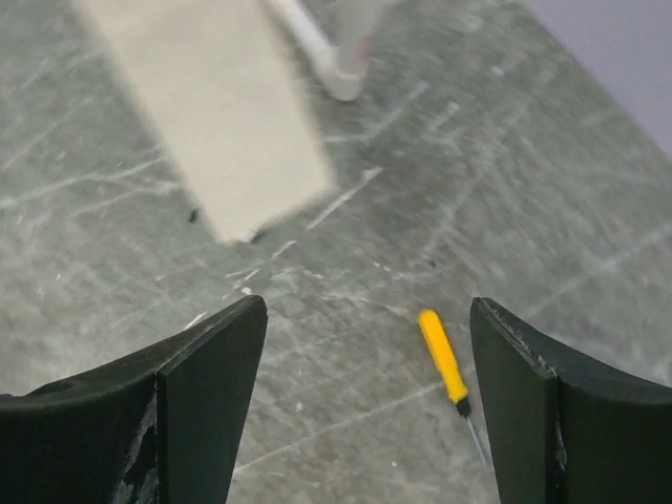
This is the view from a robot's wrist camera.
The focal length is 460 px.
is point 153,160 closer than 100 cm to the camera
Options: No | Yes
Yes
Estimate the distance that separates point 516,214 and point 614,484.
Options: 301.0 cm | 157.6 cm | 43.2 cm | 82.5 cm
43.2 cm
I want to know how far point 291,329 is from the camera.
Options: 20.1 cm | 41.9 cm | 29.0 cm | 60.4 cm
41.9 cm
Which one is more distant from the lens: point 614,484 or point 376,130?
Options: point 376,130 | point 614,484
point 376,130
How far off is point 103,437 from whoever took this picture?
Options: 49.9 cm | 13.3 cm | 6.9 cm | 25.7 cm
6.9 cm
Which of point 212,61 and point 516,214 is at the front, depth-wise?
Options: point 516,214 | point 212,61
point 212,61
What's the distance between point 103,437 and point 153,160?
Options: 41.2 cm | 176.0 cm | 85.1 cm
41.2 cm
